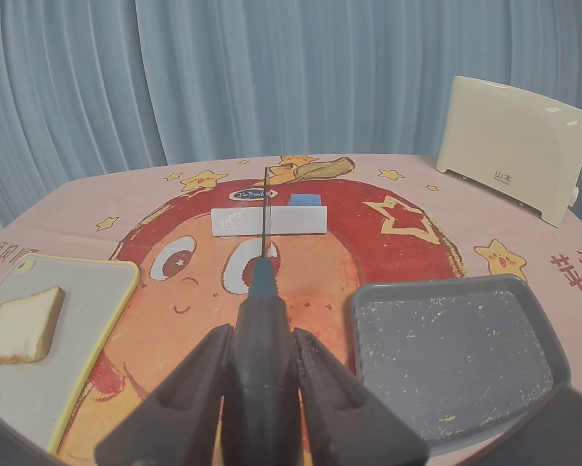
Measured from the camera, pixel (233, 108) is 80.9cm away.
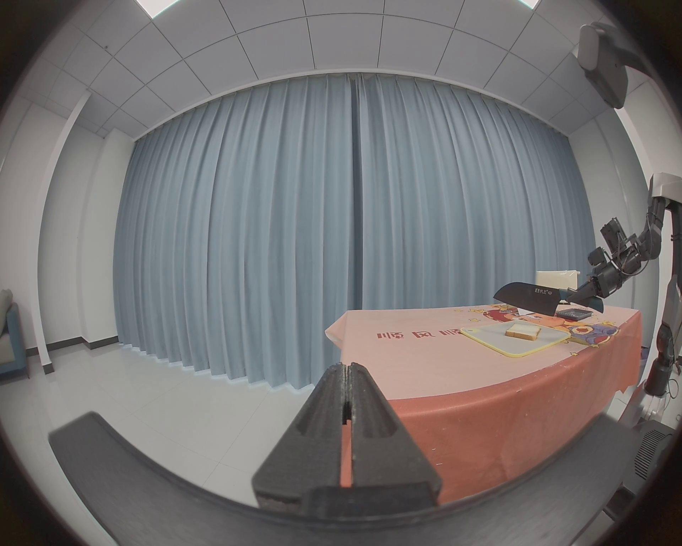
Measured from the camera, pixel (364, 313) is 69.5cm away.
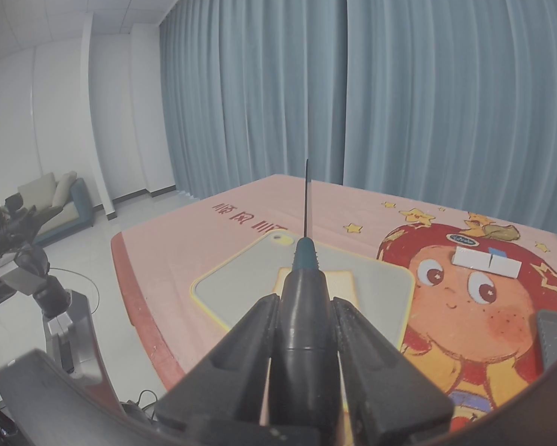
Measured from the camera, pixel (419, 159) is 75.7cm away.
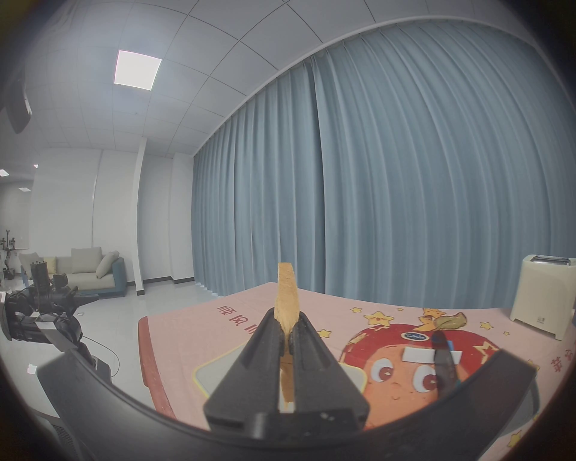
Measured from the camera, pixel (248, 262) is 169.2cm away.
